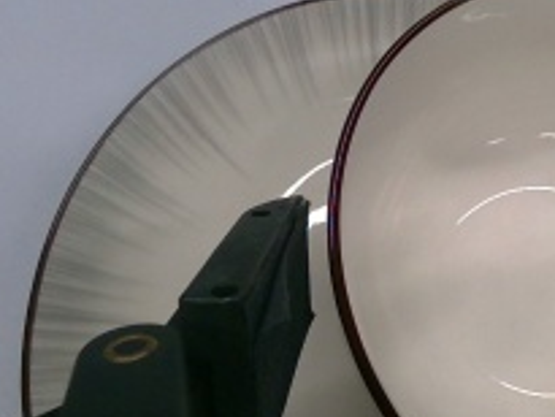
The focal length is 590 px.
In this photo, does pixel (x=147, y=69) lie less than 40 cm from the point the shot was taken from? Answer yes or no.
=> yes
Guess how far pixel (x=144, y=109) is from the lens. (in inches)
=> 6.3 in
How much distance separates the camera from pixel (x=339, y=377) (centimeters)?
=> 15.9 cm
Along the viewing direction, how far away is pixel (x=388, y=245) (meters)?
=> 0.164 m
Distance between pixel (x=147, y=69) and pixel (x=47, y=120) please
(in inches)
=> 1.3 in
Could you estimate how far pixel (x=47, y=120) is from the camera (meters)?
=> 0.191 m
